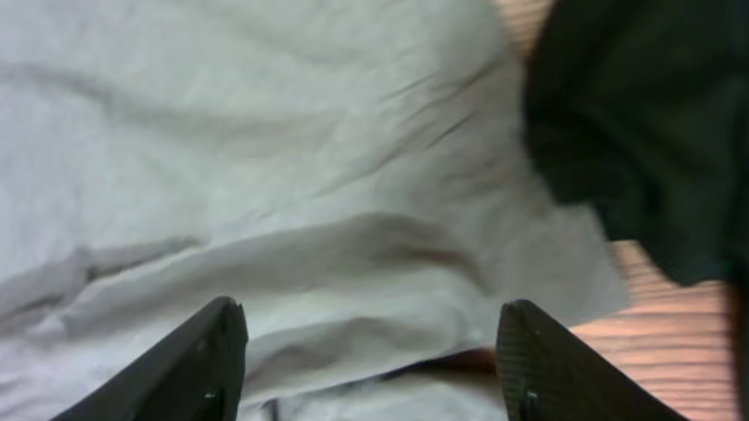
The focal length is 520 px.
How far are you from the black garment at pixel <705, 59>? Measure from the fingertips.
Options: 7.0 inches | 3.0 inches | 2.0 inches | 4.6 inches
7.0 inches
